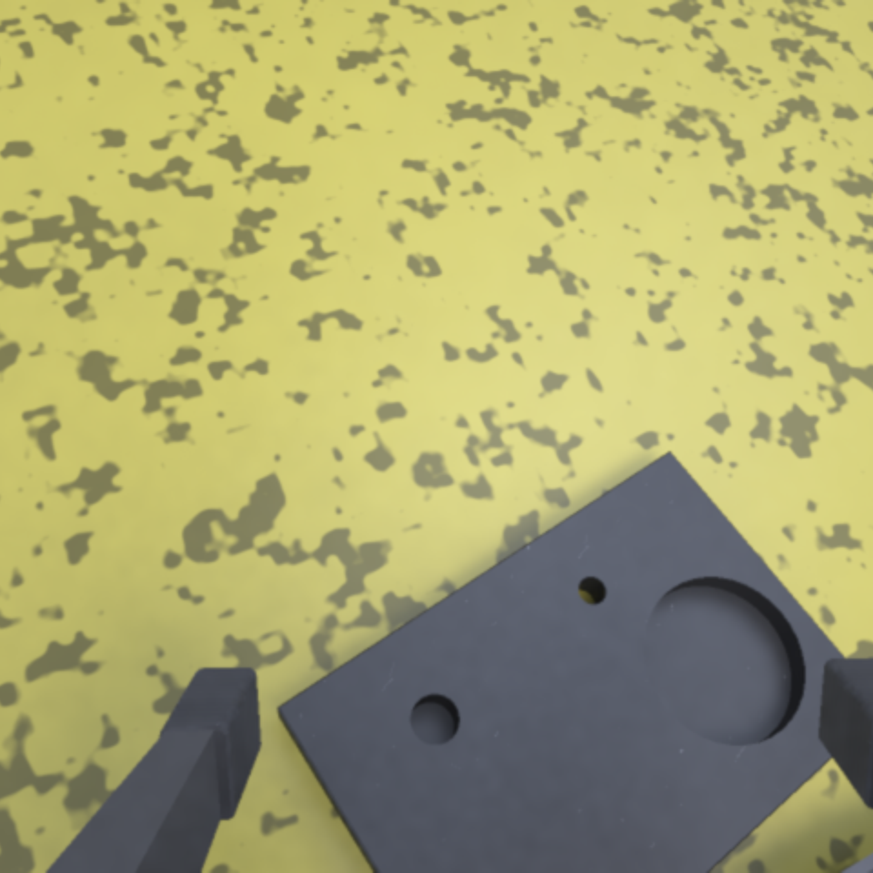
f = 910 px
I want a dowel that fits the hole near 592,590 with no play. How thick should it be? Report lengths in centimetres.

0.7

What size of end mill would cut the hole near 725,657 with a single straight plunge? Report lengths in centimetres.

4.2

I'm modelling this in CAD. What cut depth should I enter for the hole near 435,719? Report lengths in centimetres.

1.0

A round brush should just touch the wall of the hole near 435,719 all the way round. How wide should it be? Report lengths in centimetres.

1.1

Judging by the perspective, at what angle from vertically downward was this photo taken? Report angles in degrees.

29

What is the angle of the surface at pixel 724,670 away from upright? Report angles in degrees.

90

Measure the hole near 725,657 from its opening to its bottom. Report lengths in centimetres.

0.8

